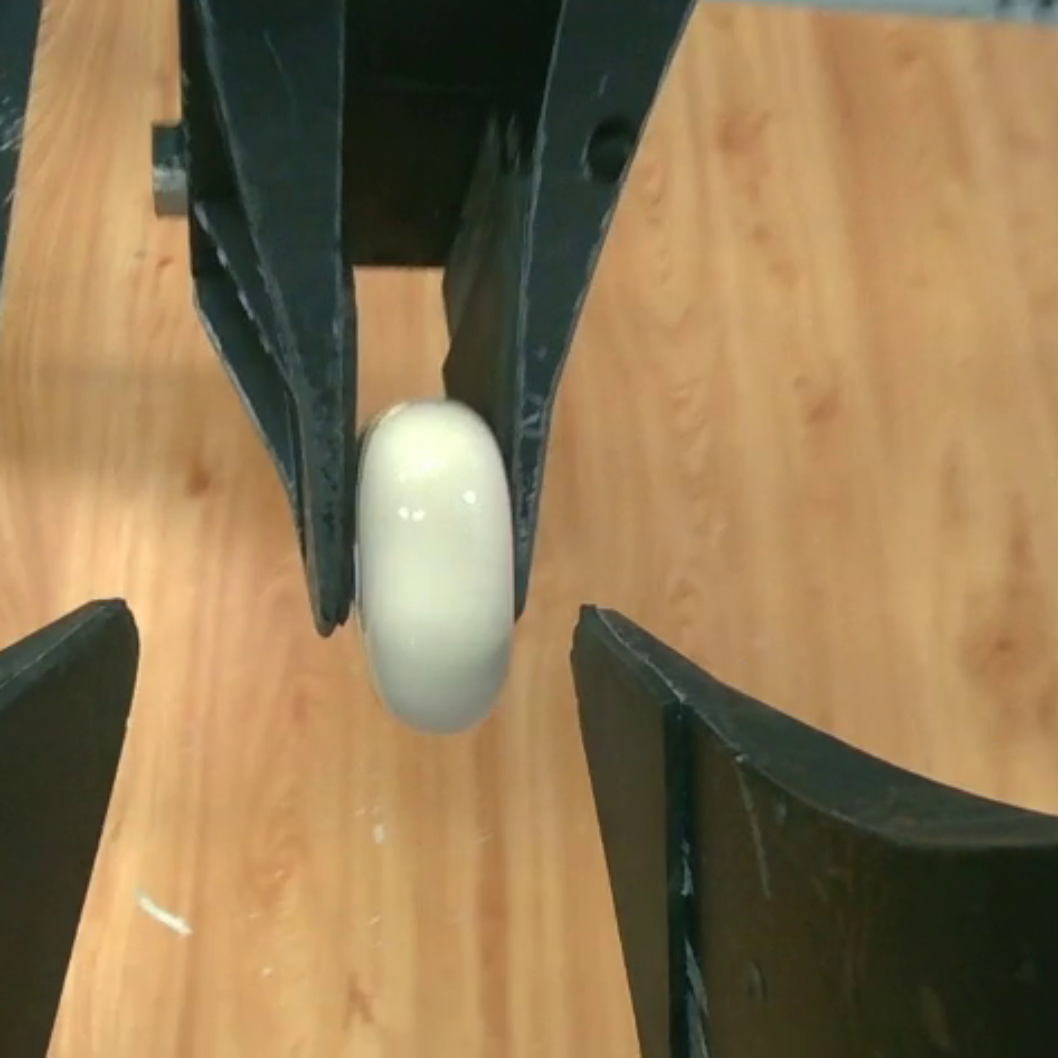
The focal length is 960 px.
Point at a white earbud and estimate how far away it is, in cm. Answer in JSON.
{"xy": [437, 504], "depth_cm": 13.9}
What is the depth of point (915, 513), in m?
0.53
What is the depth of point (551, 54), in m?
0.13
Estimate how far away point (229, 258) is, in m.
0.17
